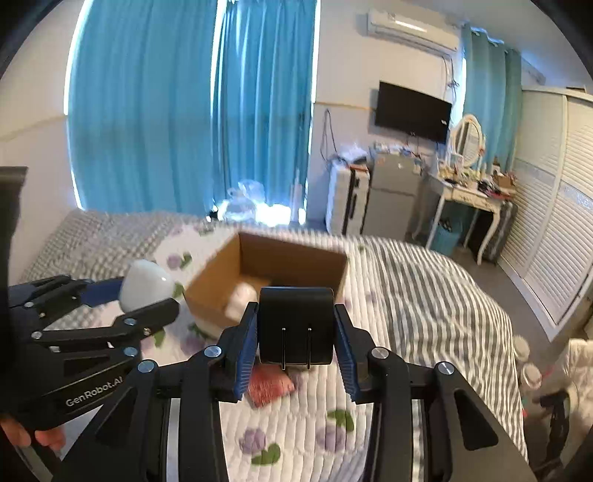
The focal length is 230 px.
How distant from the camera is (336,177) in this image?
1651 millimetres

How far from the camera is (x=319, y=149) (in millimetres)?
1956

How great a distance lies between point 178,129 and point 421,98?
2025 millimetres

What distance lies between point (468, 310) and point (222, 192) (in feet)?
7.656

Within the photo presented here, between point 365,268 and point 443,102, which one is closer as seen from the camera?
point 365,268

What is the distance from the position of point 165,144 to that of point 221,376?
5.471ft

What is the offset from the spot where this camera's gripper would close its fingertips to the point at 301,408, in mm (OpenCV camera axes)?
(6, 201, 153)

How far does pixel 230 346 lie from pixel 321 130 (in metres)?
2.118

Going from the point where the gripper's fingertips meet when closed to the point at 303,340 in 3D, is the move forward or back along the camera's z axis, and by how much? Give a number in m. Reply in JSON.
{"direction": "back", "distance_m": 0.028}

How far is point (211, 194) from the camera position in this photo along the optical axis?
7.073 feet

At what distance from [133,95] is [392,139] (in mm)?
2036

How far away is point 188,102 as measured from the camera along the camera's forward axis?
4.513 feet

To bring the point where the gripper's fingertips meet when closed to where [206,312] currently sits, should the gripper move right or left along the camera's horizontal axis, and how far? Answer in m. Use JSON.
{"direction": "left", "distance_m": 0.131}

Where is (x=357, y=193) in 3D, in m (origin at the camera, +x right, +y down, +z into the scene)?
(0.476, -0.432, 1.695)

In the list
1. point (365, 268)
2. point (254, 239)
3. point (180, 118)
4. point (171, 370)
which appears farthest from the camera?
point (180, 118)

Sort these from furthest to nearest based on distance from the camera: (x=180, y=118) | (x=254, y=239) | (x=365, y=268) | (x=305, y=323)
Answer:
(x=180, y=118)
(x=365, y=268)
(x=254, y=239)
(x=305, y=323)

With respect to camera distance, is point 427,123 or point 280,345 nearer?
point 280,345

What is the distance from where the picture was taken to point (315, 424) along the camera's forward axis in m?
0.256

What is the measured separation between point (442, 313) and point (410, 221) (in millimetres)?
1914

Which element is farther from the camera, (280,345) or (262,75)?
(262,75)

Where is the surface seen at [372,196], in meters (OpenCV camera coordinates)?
(0.600, -0.418, 1.708)

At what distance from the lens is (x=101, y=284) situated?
12.8 centimetres

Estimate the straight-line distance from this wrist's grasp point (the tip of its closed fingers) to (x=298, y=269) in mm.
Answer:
319

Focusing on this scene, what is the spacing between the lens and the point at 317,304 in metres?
0.103

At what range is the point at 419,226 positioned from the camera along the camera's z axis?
2019 millimetres

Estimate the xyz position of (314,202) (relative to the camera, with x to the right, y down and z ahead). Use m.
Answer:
(0.179, -0.461, 2.237)

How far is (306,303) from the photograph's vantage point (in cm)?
10.4
